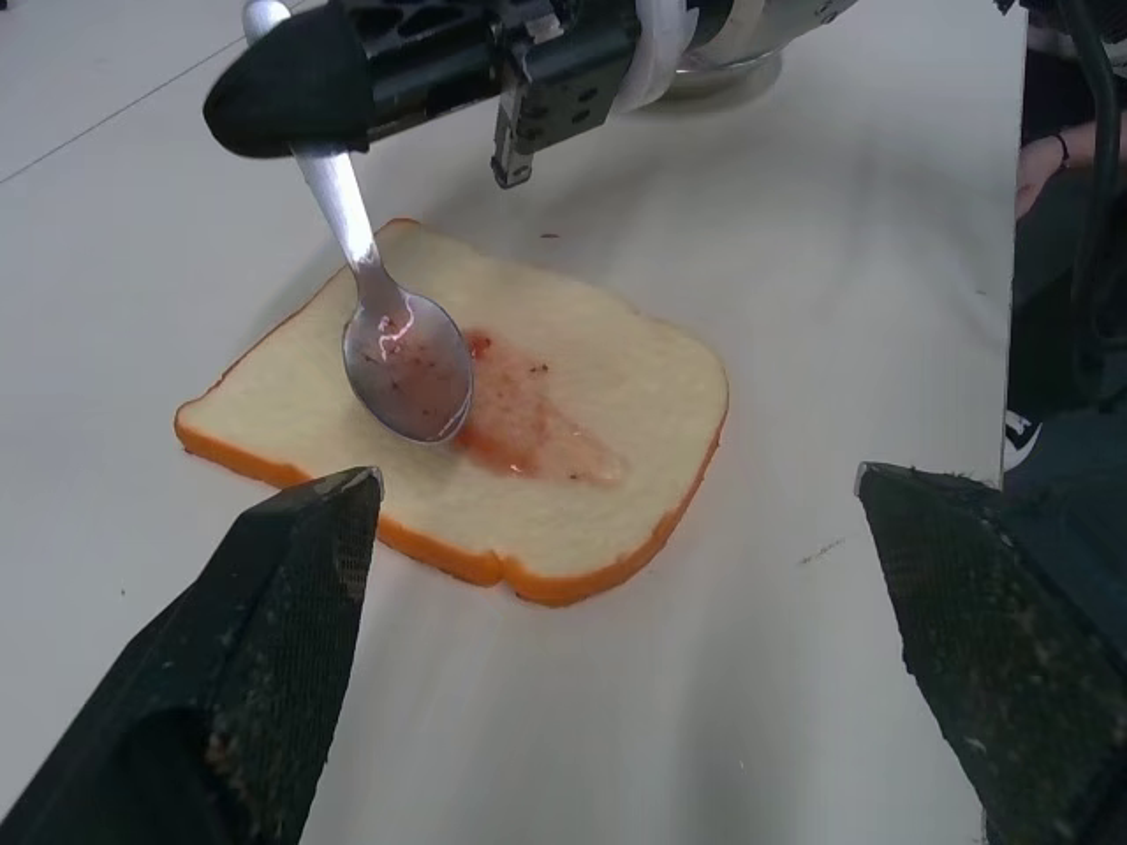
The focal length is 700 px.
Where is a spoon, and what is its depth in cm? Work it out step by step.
Location: (390, 335)
Opposite edges: (299, 148), (445, 439)
Apparent span = sqrt((445 - 299)**2 + (439 - 148)**2) = 326 px
Real span ~ 8.3 cm
Depth = focal length * real span / apparent span = 700 * 8.3 / 326 = 17.8 cm
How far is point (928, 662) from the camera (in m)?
0.083
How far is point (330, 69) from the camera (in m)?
0.161
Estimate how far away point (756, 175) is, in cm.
30.5
